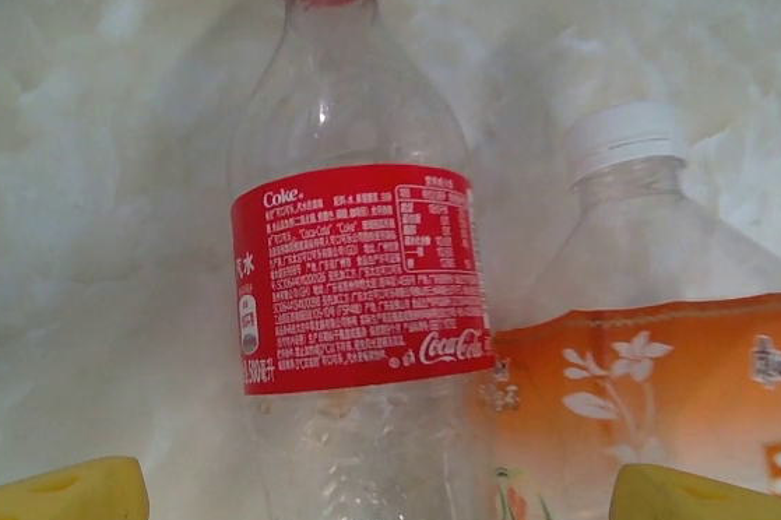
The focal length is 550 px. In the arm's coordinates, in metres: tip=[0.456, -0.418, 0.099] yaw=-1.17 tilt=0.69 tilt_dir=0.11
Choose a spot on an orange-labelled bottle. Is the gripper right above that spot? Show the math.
Orange-labelled bottle: at (679, 396)
Going straight down, the gripper lands at: (358, 474)
Offset right in the image ≈ 0.058 m
Offset up in the image ≈ 0.016 m
Image right, in the arm's axes = (cos(yaw), sin(yaw)) = (cos(-1.17), sin(-1.17)) = (0.390, -0.921)
Image up, in the arm's axes = (-sin(yaw), cos(yaw)) = (0.921, 0.390)
Move = offset right · image right + offset up · image up = 0.058 · (0.390, -0.921) + 0.016 · (0.921, 0.390) = (0.037, -0.047) m
Target = tip + move = (0.456, -0.418) + (0.037, -0.047) = (0.493, -0.465) m
Length of the move = √(0.037² + (-0.047)²) = 0.060 m
Lined up (within 0.02 m)? 0.060 ≥ 0.02, so no
